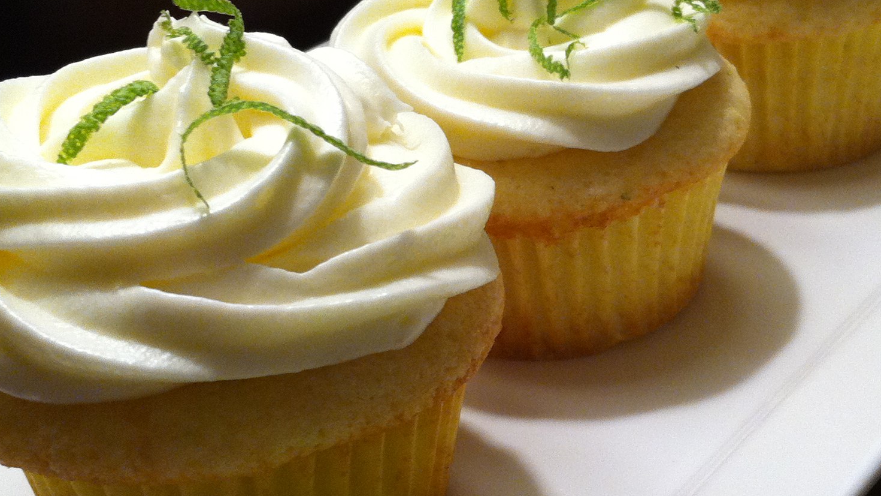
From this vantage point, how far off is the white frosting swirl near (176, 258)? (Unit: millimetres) Approximately 249 mm.
